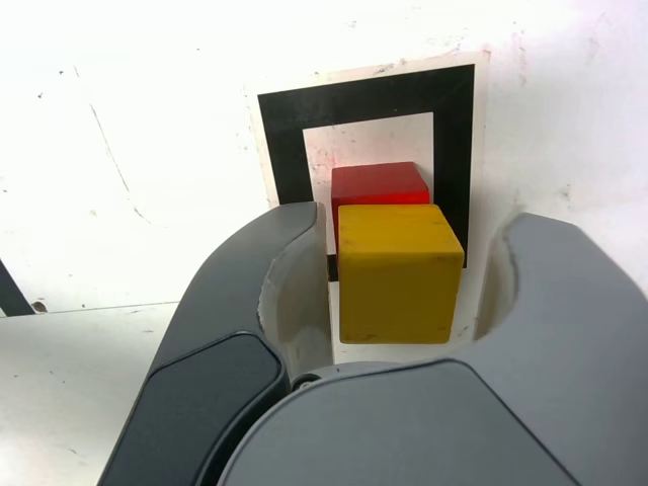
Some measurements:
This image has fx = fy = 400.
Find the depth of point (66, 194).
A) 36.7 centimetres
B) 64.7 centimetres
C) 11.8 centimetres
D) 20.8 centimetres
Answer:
D
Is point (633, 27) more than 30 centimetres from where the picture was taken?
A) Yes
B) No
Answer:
B
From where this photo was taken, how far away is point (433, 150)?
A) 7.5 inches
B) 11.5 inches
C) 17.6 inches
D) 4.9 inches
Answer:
A
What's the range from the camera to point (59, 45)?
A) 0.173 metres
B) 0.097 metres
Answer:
A
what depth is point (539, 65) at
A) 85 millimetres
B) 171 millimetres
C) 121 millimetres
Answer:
B
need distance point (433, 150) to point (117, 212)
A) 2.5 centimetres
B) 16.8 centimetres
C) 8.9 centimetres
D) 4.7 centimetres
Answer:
B
